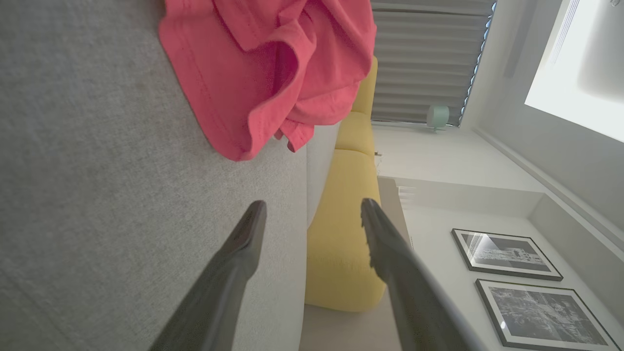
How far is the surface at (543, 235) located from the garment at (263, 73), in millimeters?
2723 mm
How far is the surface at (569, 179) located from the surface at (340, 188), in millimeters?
2262 mm
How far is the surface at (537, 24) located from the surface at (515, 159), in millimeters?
1592 mm
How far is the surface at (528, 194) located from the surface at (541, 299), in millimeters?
1022 mm
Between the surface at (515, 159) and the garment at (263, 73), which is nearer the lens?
the garment at (263, 73)
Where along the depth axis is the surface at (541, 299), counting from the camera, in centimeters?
138.2 cm
